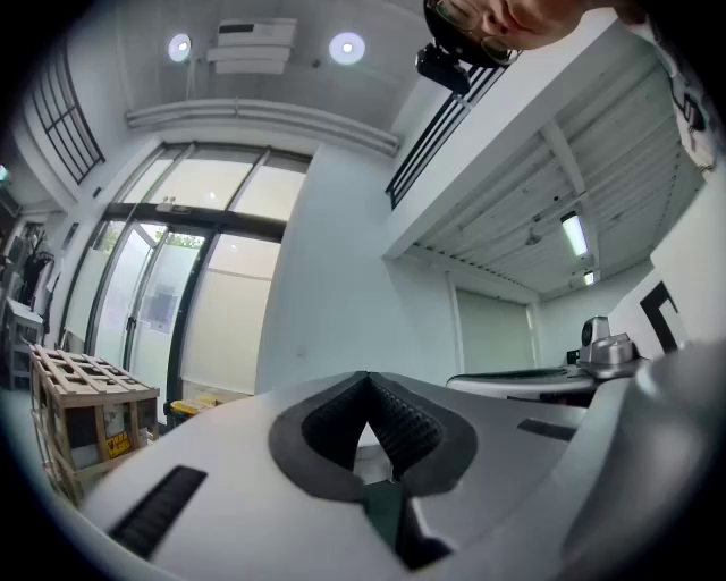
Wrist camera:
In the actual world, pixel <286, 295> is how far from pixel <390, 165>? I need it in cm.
Around 316 centimeters.
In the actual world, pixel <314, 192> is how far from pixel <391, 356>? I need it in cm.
Around 220 centimeters.
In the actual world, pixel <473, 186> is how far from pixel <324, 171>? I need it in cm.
Around 206 centimeters.
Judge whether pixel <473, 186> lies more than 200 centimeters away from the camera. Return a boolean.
False
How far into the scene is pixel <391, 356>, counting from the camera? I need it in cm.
Around 168 centimeters.
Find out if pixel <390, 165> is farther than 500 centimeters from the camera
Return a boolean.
False
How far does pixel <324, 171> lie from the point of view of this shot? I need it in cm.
Around 223 centimeters.
